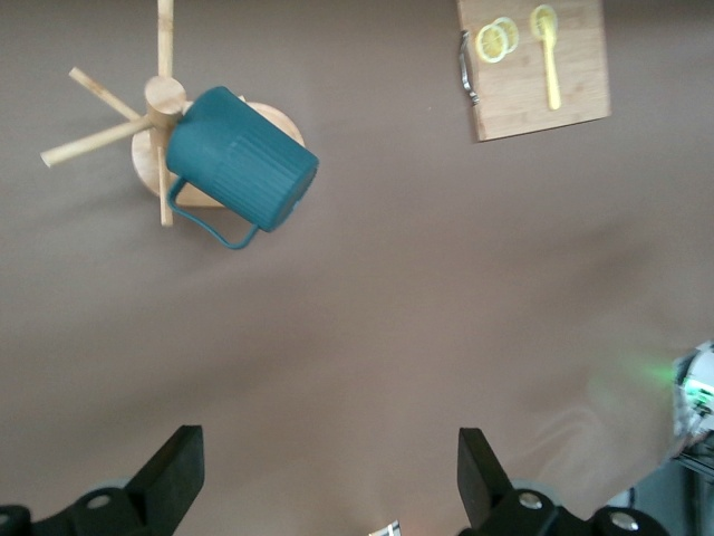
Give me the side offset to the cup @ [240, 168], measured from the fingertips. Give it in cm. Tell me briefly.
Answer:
My estimate is 8.1 cm to the left.
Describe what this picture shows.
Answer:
Two black gripper fingers reach over a grey-brown surface with a teal mug hanging on a wooden mug tree and a wooden board holding lemon slices and a yellow spoon-shaped utensil.
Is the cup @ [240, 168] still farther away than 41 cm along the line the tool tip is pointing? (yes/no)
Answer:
No.
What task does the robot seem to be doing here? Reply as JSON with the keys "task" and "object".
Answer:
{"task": "hanging a mug on a wooden rack or taking it off", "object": "teal mug"}
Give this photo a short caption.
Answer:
Teal mug on a wooden mug tree
